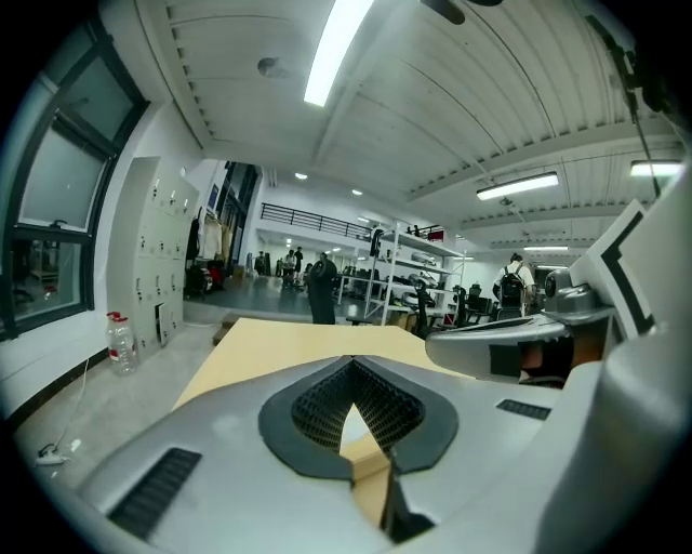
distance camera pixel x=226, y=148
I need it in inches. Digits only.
69
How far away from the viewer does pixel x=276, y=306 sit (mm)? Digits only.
2759
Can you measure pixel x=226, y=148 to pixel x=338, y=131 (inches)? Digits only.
68
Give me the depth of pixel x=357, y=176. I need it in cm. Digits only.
249
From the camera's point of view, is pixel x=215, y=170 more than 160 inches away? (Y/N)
N
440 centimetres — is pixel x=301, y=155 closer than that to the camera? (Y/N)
Y
